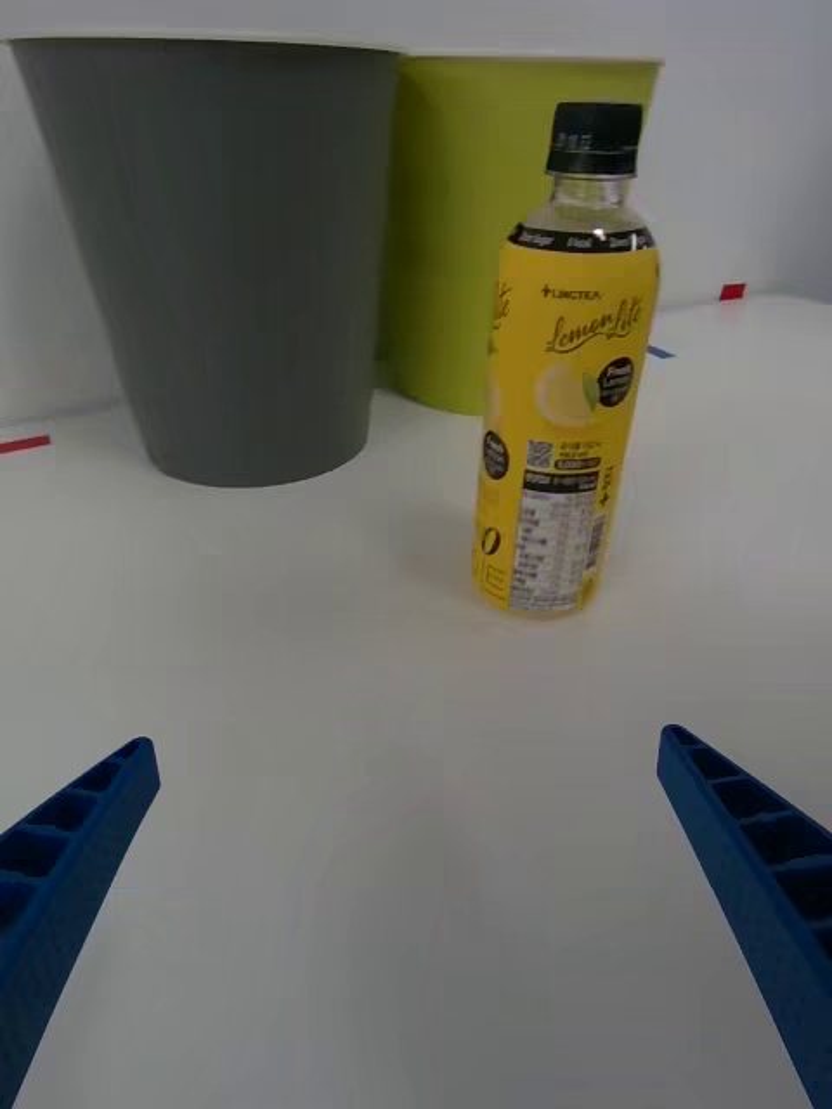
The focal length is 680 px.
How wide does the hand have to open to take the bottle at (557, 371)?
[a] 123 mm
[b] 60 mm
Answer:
b
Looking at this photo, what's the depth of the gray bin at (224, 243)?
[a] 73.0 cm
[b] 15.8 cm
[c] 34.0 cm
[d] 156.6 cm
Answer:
c
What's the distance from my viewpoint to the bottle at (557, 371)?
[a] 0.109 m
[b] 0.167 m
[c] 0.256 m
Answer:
c
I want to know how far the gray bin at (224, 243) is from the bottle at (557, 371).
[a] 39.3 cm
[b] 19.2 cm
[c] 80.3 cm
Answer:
b
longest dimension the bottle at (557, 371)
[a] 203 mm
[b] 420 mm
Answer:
a
